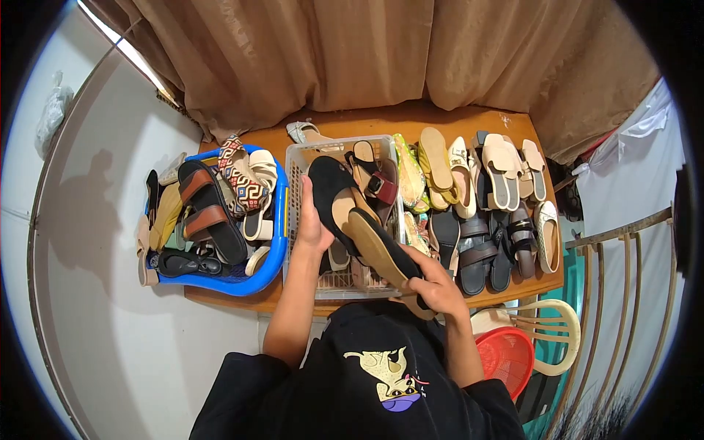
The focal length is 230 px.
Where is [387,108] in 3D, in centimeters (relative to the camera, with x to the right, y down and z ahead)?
(15.9, -43.1, 78.2)

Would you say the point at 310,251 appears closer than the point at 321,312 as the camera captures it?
Yes

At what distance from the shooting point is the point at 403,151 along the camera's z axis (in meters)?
0.614

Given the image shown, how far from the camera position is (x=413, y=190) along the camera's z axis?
23.32 inches

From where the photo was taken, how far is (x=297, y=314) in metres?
0.384

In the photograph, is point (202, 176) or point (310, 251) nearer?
point (310, 251)

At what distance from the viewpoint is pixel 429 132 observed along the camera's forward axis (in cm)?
63.7

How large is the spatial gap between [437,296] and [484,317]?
860 mm

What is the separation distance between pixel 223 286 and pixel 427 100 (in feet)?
3.098

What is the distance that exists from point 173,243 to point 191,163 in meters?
0.248

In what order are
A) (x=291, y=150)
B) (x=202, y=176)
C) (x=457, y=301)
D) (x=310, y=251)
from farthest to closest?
(x=291, y=150) > (x=202, y=176) > (x=310, y=251) > (x=457, y=301)

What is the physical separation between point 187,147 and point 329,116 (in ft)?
2.087

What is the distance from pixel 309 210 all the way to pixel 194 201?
0.310 metres

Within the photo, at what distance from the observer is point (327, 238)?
416 mm

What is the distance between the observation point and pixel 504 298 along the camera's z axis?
0.595 metres

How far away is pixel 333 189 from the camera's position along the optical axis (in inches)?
14.87

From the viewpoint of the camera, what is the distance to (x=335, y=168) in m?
0.370

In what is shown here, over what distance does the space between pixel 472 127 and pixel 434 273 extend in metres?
0.696

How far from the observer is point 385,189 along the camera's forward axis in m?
0.570

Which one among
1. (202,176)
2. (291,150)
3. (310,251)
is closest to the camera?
(310,251)

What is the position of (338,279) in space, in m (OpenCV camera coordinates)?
(-0.022, 0.182, 0.684)

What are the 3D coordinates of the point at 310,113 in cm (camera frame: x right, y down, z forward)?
(-13.8, -42.4, 81.5)
